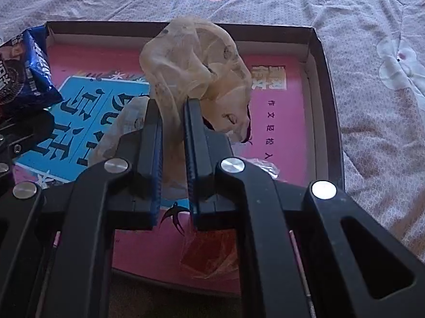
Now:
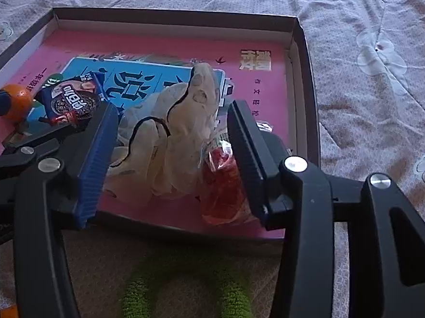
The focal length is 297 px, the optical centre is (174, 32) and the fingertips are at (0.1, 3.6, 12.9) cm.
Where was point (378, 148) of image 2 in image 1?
[404, 175]
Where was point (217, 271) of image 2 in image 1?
out of view
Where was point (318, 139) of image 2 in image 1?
[342, 169]
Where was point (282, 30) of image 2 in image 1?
[297, 42]
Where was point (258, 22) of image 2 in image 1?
[270, 34]
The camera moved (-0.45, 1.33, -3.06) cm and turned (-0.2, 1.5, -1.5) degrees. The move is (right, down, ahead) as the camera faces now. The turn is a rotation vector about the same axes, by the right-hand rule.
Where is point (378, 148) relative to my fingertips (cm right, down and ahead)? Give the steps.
Match in image 1: (404, 175)
Lens distortion: too large to triangulate
Estimated depth ~ 17.7 cm
Right of the camera ~ 15.8 cm
Down from the camera ~ 9.0 cm
From the fingertips = (right, down, depth) - fingertips = (15.8, 9.0, 17.7) - (0.1, 3.6, 12.9) = (15.7, 5.4, 4.8) cm
Would the fingertips close on that exact spot? no
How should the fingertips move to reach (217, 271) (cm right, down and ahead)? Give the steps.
Match in image 1: out of view, so can't triangulate
Estimated depth ~ 11.4 cm
Right of the camera ~ 2.2 cm
Down from the camera ~ 12.3 cm
From the fingertips = (right, down, depth) - fingertips = (2.2, 12.3, 11.4) - (0.1, 3.6, 12.9) = (2.1, 8.7, -1.5) cm
Would the fingertips close on that exact spot? no
